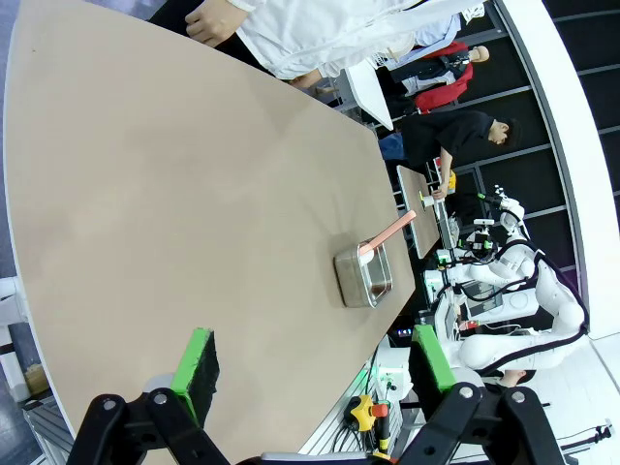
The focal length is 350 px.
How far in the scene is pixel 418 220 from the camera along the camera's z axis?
223.1 centimetres

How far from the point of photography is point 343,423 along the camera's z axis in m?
0.845

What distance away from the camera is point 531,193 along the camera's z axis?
410.0 cm

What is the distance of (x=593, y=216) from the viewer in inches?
137.16

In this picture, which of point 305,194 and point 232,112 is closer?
point 232,112

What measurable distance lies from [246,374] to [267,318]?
0.085 meters

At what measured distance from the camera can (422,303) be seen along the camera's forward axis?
2.061m

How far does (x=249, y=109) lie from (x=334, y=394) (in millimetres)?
484

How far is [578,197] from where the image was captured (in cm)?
358.1

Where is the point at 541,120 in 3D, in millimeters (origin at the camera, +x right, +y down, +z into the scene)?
(3153, -1594, 3877)

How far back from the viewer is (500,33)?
12.926ft

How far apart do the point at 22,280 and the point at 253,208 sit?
32.0cm

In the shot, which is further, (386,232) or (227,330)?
(386,232)

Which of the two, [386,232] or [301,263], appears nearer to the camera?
[301,263]

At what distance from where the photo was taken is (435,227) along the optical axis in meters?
2.902

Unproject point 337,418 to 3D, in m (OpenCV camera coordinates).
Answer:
(0.073, 0.466, 0.824)

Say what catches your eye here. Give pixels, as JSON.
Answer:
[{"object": "pan", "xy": [365, 276]}]
